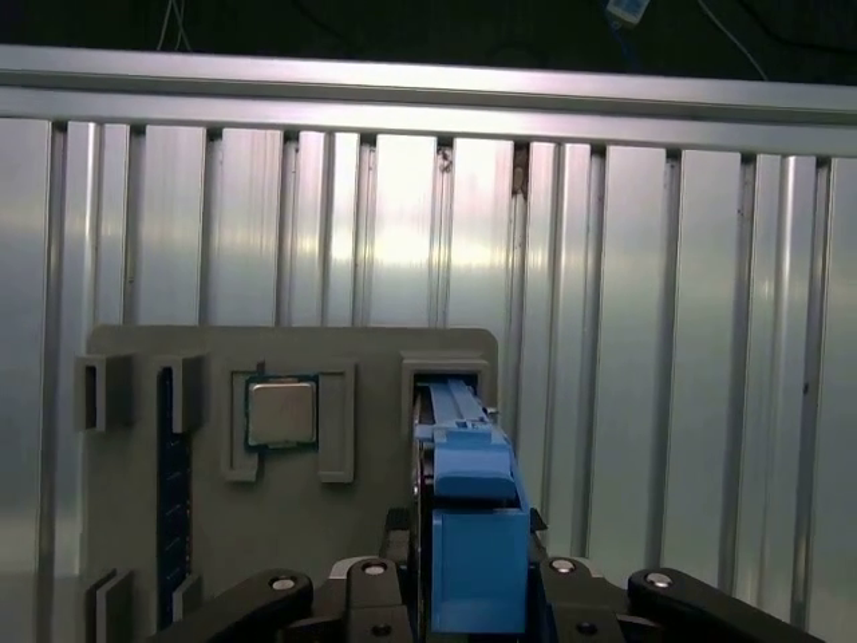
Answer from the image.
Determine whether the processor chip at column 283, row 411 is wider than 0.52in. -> Yes.
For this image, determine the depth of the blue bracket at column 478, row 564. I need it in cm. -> About 11.5cm.
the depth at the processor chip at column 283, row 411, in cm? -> About 25.7cm.
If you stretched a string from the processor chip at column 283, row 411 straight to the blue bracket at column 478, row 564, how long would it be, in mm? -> About 164mm.
